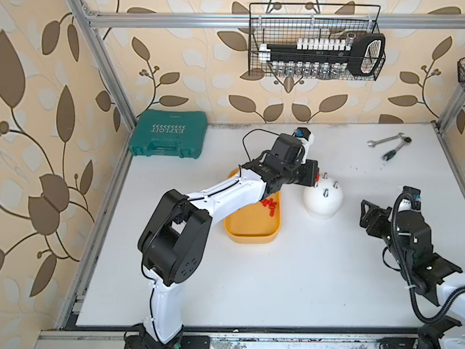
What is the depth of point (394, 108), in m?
1.21
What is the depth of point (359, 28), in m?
0.94
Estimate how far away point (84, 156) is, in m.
0.98
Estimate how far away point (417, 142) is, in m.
1.18
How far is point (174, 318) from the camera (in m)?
0.63
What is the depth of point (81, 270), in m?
0.93
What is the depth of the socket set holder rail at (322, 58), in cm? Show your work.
Opposite edges: (321, 38), (324, 77)
Actual size: about 10.8 cm
Apparent size = sqrt((324 - 321)^2 + (77 - 38)^2) = 39 px
Focal length: about 320 px
Distance from the camera = focal length * actual size / apparent size = 320 * 10.8 / 39 = 88.6 cm
